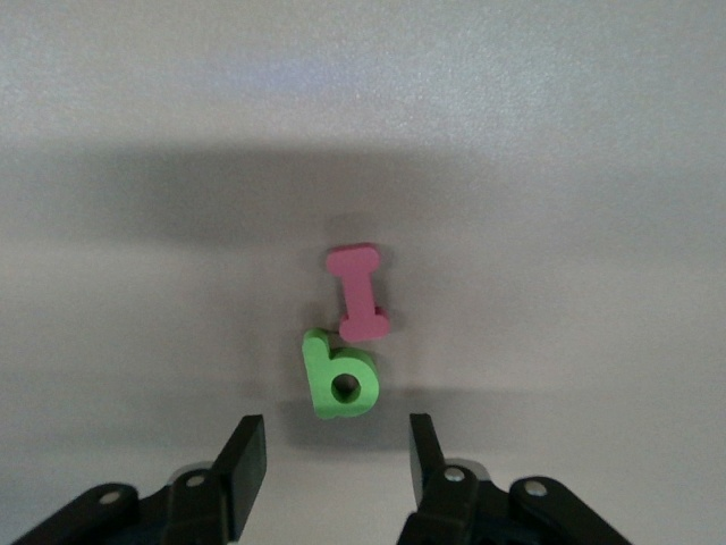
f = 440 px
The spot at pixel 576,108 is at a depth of 13.4 cm.
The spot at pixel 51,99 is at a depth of 13.2 cm.
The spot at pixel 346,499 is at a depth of 17.5 cm.
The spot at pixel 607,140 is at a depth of 13.6 cm.
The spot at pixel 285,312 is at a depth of 15.2 cm.
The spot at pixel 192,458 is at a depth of 16.9 cm.
